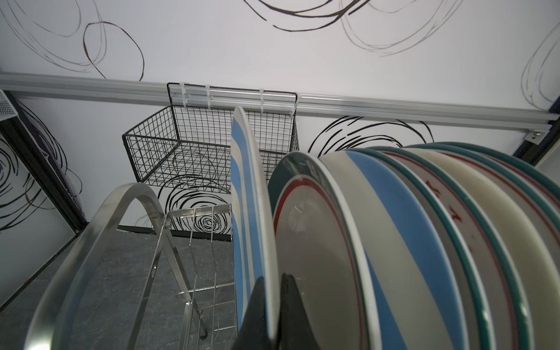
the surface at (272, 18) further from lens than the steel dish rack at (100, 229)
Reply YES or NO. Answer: YES
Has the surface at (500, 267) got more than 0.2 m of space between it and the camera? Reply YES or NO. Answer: NO
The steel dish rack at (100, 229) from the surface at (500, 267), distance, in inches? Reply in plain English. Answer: Taking depth into account, the steel dish rack at (100, 229) and the surface at (500, 267) are 9.0 in apart.
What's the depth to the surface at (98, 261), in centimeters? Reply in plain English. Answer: From the viewpoint of this photo, the surface at (98, 261) is 12.6 cm away.
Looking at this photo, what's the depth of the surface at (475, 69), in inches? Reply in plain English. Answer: The estimated depth of the surface at (475, 69) from the camera is 14.5 in.
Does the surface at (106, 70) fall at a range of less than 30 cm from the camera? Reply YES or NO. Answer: NO
